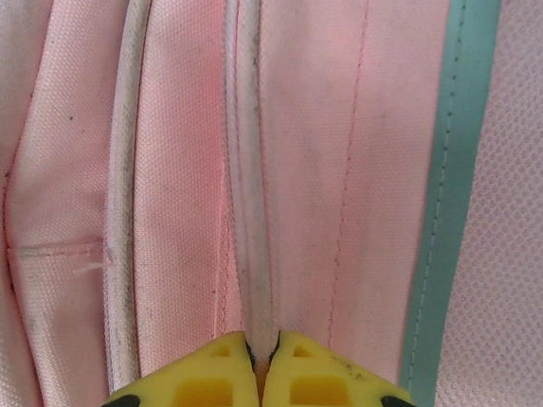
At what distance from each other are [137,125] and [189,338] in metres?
0.057

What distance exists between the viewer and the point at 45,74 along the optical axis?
3.84 inches

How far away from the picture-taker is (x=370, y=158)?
0.325 feet

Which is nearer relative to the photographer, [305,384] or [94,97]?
[305,384]

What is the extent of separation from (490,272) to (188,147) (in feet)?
0.259

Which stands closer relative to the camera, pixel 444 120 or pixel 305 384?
pixel 305 384

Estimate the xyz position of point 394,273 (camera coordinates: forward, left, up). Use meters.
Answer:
(0.096, -0.032, -0.018)

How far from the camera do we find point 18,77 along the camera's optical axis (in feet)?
0.314

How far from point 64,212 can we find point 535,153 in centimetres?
11.8

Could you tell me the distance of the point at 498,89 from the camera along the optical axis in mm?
88

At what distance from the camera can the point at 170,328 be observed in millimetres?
93

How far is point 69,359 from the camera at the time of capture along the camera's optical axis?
96 mm

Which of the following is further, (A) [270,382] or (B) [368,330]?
(B) [368,330]

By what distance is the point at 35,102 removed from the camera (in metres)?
0.097

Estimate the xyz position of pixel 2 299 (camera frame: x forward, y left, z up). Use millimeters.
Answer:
(91, 68, -24)

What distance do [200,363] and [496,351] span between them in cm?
6.8

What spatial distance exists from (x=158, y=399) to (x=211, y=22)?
8.7 cm

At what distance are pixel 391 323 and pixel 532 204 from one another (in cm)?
4.3

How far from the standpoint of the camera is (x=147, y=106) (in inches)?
3.73

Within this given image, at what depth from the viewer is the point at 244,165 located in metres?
0.085

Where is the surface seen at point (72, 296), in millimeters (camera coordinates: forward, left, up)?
(97, 53, -25)
